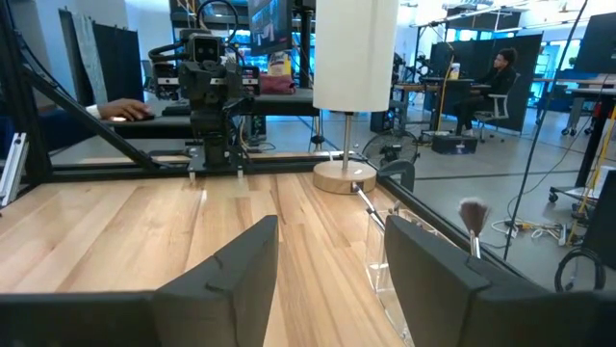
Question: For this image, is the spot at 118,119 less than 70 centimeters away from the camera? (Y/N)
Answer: N

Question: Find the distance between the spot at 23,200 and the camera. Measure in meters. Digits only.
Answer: 0.564

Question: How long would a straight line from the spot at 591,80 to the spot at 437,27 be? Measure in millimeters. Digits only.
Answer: 2721

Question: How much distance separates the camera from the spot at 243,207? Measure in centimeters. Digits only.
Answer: 57.1

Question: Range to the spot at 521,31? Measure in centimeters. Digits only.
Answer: 464.9

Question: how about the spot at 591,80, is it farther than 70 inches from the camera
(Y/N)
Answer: Y

